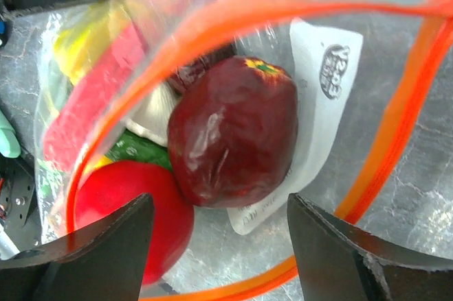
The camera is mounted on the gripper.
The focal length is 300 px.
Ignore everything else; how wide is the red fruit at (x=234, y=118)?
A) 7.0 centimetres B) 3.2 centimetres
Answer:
A
